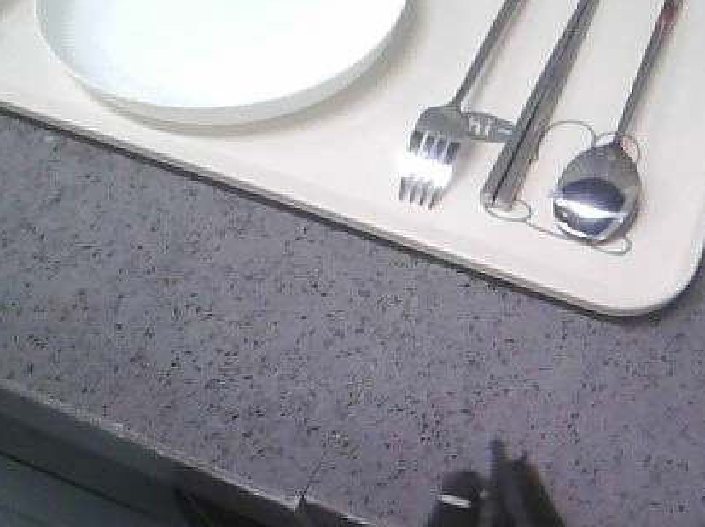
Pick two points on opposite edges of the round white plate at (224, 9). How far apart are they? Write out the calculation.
Actual size ≈ 17.6 cm
Edge pixels: (36, 20), (398, 20)
Size in pixels = 398 − 36 = 362 px
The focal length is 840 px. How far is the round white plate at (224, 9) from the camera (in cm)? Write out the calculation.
Distance = focal length × actual size ÷ size in pixels = 840 × 17.6 ÷ 362 = 40.8 cm
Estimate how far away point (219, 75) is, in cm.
41.2
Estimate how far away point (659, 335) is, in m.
0.345
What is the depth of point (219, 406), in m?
0.322
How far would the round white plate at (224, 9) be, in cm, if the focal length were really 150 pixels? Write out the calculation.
Distance = focal length × actual size ÷ size in pixels = 150 × 17.6 ÷ 362 = 7.3 cm
